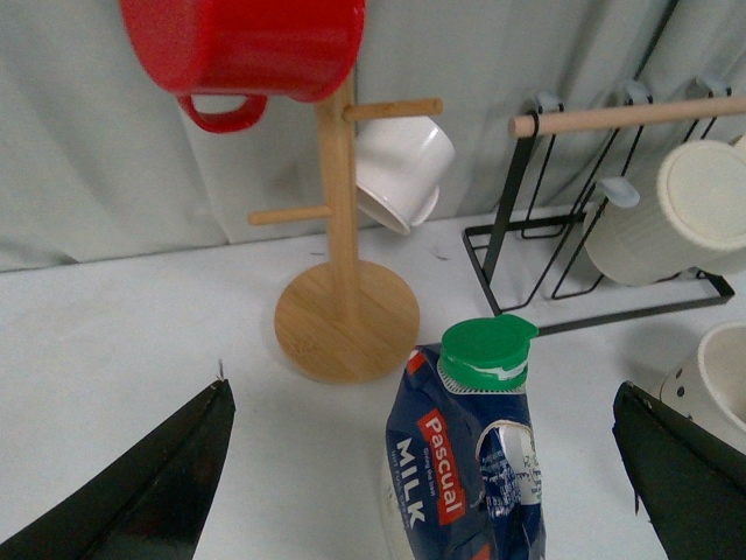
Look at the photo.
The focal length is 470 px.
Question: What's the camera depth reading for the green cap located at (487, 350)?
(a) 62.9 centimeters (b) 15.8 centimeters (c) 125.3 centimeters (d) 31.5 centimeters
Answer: b

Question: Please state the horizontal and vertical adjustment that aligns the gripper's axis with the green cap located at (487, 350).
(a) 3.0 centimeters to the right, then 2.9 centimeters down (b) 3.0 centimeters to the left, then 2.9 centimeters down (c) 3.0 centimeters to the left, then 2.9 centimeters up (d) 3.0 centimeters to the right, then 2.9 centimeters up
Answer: a

